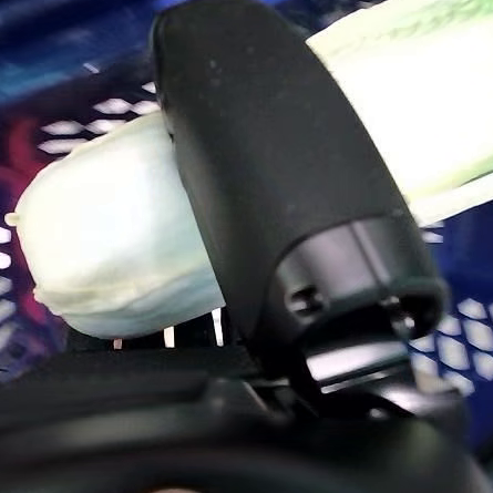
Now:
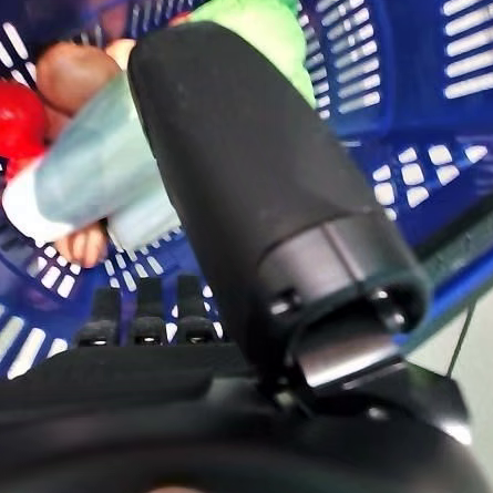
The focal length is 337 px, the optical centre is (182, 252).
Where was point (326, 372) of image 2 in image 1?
moved
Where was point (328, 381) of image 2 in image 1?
moved
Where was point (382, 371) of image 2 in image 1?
on the gripper
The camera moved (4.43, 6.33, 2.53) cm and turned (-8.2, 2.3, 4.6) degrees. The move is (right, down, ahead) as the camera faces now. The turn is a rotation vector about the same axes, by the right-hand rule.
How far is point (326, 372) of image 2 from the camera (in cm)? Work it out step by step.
In image 1: it moved, so can't triangulate
Depth by eye ≈ 5.5 cm
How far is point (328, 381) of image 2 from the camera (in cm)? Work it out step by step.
In image 1: it moved, so can't triangulate
Depth by eye ≈ 5.5 cm
